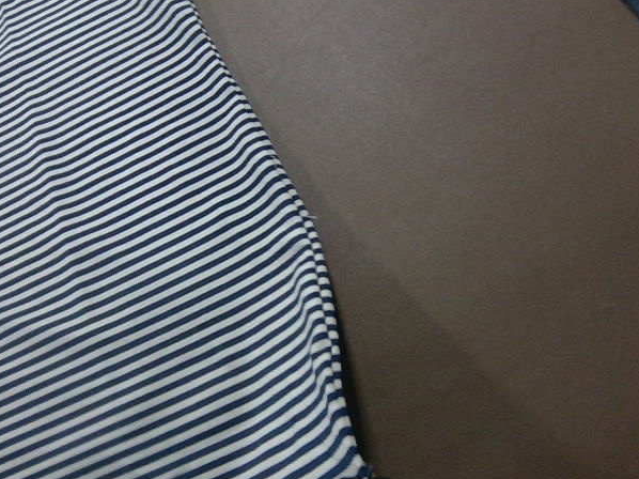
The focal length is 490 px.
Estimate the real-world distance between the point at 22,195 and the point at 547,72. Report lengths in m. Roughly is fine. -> 0.27
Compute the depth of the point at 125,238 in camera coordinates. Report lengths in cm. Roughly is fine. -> 25
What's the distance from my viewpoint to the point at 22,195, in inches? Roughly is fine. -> 10
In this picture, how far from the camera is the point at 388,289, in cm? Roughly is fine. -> 22
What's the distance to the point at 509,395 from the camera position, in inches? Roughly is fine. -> 8
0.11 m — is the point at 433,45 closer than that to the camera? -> No.
